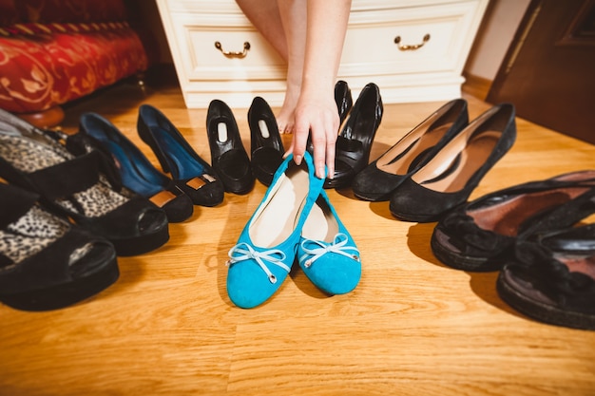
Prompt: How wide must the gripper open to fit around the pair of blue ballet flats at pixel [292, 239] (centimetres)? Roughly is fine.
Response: 16

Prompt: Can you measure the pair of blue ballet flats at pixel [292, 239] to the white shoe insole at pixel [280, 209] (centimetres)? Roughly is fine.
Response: 9

